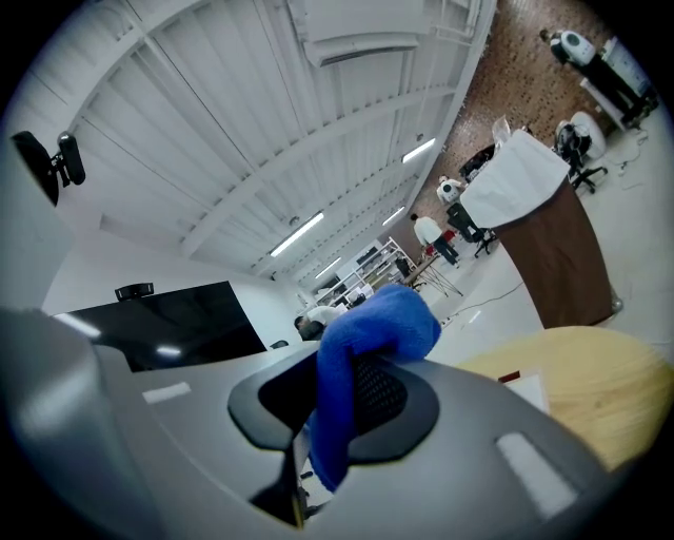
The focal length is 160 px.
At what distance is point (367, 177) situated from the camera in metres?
3.430

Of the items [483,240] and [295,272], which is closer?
[483,240]

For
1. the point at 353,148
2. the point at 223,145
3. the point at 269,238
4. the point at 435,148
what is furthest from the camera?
the point at 435,148

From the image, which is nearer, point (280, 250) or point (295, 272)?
point (280, 250)

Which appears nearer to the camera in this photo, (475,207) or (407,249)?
(475,207)

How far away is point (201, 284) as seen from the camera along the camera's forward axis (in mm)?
1683

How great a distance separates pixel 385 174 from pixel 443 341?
368.5 centimetres

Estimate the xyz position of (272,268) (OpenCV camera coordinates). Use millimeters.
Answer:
(-1709, 85, 3909)

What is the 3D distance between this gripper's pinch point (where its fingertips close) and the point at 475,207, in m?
0.776

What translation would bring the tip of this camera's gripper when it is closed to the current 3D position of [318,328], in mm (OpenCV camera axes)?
(-251, 762, 1845)

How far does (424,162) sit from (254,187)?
499.8cm

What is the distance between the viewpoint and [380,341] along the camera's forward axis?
8.0cm

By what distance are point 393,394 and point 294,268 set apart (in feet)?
15.300

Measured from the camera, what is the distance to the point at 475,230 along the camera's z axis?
2.375m

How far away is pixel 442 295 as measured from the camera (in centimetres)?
261.5

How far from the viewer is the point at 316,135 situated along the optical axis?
1729mm

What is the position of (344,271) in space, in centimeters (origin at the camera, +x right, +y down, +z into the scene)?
(18.5, 19.0, 465.3)

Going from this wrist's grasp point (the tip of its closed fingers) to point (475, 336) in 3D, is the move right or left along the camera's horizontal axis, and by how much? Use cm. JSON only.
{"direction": "right", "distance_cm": 135.0}

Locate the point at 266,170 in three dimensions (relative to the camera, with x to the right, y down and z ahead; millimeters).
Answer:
(-895, -1184, 1715)

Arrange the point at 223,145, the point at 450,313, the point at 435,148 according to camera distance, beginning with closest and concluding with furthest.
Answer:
the point at 223,145 → the point at 450,313 → the point at 435,148

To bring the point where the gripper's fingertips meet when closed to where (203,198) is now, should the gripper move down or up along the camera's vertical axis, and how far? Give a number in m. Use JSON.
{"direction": "up", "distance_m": 0.849}

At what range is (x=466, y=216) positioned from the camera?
2.384 m

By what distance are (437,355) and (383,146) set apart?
3.716m

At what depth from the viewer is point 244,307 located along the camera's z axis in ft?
7.319

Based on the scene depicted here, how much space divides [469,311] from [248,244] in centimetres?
359.7

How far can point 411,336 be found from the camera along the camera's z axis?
0.267 ft

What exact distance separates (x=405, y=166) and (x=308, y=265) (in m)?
3.966
